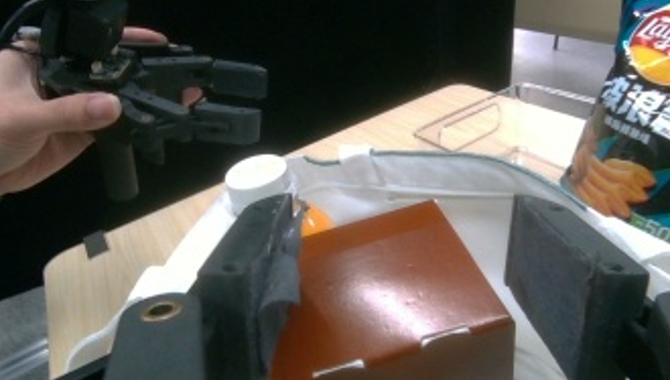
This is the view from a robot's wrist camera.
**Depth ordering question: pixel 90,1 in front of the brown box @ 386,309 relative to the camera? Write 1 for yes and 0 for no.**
0

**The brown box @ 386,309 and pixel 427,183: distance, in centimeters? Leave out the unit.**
15.5

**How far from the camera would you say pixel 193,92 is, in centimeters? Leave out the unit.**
34.9

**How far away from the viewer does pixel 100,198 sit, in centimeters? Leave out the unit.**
123.2

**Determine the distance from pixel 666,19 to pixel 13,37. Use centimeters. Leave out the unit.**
40.7

